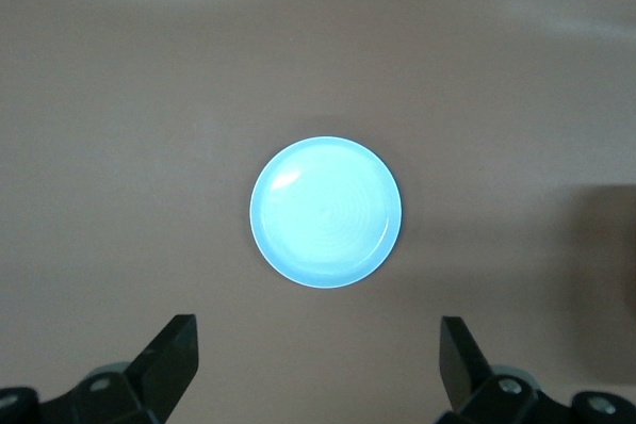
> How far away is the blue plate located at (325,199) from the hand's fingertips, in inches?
about 14.1 in
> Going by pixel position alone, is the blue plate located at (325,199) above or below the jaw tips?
above
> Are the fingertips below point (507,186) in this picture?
yes
